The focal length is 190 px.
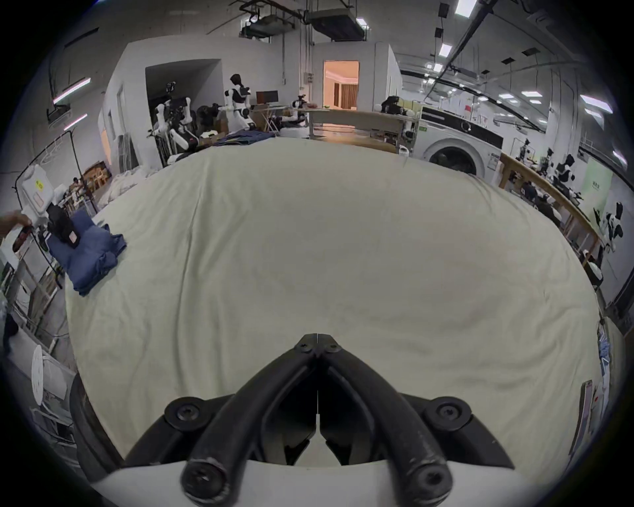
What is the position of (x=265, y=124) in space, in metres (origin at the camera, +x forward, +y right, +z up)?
(3.634, -1.194, 3.027)

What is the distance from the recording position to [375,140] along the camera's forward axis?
5.353ft

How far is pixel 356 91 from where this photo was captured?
4359 millimetres

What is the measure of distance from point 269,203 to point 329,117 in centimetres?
129.0

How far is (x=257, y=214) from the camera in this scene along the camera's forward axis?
30.3 centimetres

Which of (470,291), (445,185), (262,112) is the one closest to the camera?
(470,291)

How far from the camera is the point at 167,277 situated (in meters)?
0.200

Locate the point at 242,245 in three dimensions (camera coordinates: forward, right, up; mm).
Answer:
(247, -103, 11)

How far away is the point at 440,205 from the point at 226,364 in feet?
1.525

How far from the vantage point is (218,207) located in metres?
0.323

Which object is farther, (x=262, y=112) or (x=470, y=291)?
(x=262, y=112)

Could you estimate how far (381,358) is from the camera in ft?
0.469

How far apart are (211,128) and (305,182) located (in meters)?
4.454

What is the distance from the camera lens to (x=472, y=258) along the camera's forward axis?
232mm

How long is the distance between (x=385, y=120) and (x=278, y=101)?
16.486 feet

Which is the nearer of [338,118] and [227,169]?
[227,169]

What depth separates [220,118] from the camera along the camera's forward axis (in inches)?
134.67

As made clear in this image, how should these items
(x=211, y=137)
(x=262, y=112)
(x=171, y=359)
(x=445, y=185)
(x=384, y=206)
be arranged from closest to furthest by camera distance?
(x=171, y=359) < (x=384, y=206) < (x=445, y=185) < (x=211, y=137) < (x=262, y=112)

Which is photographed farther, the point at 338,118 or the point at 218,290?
the point at 338,118

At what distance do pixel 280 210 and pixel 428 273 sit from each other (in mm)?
250

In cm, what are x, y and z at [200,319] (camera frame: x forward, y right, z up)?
(16.5, -12.2, -6.9)

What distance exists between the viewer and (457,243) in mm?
258

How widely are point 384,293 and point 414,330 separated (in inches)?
2.08
